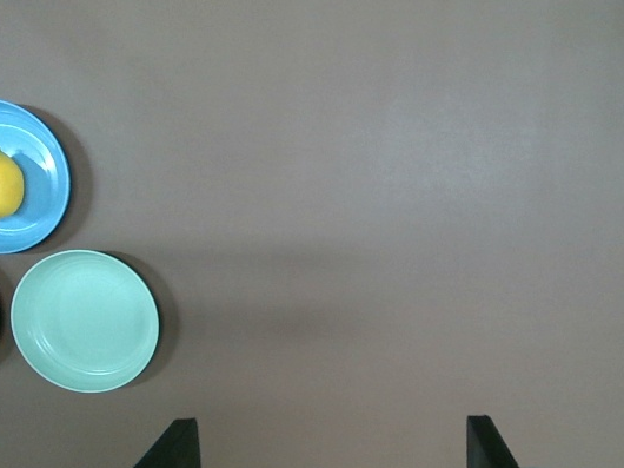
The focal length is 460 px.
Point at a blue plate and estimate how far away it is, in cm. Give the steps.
Pixel: (14, 130)
Edge pixels: (27, 111), (27, 248)
Size in pixels = 248 - 111 = 137 px
True size ≈ 17.6 cm
Depth = focal length · true size / size in pixels = 460 · 17.6 / 137 = 59.1 cm
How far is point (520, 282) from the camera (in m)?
0.621
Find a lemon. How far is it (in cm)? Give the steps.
Pixel: (4, 178)
Edge pixels: (4, 153), (4, 216)
Size in pixels = 216 - 153 = 63 px
True size ≈ 7.7 cm
Depth = focal length · true size / size in pixels = 460 · 7.7 / 63 = 56.2 cm
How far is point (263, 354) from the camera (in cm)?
63.9
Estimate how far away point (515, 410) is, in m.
0.647
